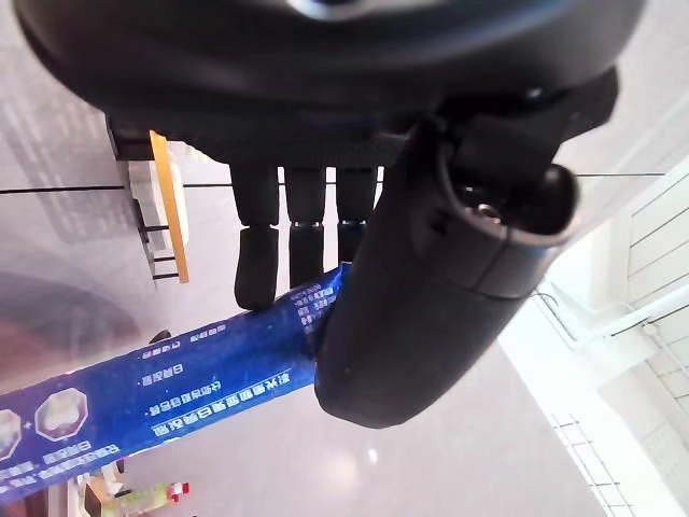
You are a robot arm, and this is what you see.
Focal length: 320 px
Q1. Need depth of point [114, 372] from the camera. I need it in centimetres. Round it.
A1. 10 cm.

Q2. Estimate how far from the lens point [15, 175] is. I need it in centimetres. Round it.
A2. 41 cm.

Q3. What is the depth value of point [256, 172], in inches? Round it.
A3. 5 in.

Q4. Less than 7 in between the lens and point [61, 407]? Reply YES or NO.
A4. YES.

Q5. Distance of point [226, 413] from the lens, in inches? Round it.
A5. 4 in.

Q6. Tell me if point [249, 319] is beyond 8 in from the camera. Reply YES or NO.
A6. NO.

